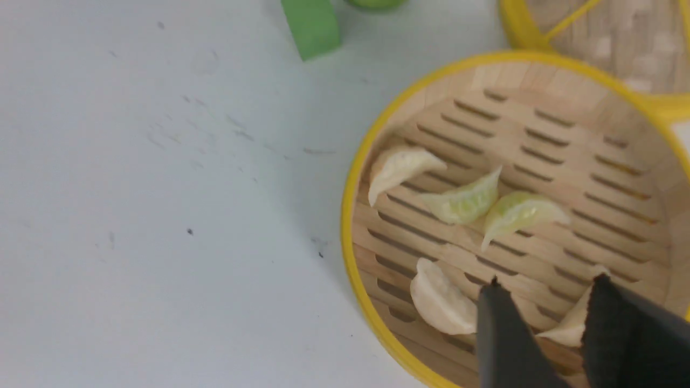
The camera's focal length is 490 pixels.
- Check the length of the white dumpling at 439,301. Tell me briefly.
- Around 0.05 m long.
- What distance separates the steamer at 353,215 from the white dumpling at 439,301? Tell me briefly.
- I'd say 0.08 m.
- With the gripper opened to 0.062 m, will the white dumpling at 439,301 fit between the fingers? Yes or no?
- yes
